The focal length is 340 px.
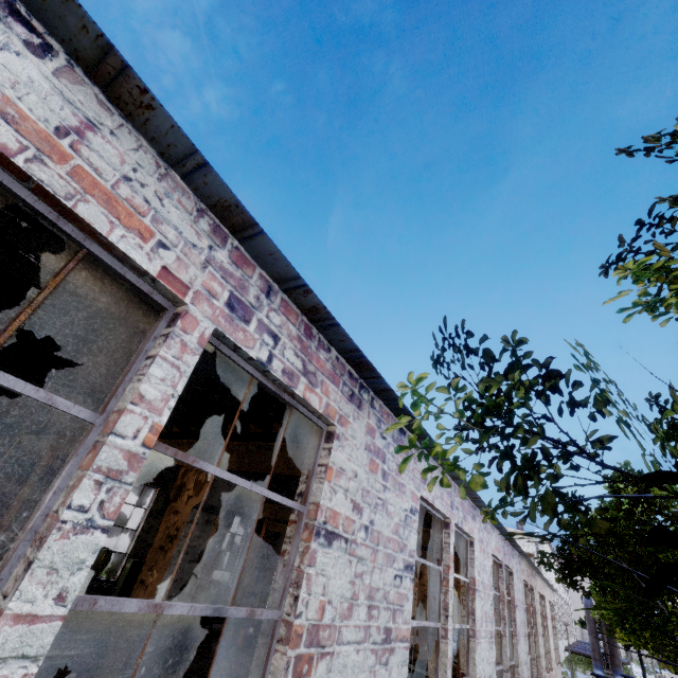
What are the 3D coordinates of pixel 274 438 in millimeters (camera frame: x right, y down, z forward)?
(-1042, 1610, 5512)

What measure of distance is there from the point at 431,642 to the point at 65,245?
287 inches

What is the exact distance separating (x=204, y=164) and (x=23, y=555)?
2237 millimetres

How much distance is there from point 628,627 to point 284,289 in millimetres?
12101

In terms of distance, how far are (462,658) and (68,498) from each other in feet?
27.3

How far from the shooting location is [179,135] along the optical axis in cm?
204

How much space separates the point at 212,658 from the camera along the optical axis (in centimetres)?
1036

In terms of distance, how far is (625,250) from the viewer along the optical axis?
417 centimetres

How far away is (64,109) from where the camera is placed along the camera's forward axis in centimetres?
175

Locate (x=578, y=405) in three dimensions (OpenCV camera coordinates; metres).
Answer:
(1.93, 0.53, 2.73)

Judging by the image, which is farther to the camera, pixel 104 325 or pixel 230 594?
pixel 230 594

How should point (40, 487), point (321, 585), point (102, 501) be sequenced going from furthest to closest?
point (40, 487) → point (321, 585) → point (102, 501)

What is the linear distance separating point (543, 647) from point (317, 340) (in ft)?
75.0

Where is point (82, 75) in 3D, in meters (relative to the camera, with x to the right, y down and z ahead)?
(-1.40, -1.43, 1.84)

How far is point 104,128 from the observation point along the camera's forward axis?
6.26ft

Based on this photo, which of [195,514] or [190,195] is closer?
[190,195]

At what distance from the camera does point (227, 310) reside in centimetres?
248

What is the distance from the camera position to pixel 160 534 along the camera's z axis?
17.2 ft

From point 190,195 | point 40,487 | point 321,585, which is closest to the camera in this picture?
point 190,195

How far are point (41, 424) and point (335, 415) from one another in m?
9.85

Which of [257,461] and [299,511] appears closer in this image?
[299,511]

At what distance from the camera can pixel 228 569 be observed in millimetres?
27516

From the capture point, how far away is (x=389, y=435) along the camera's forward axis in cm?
455
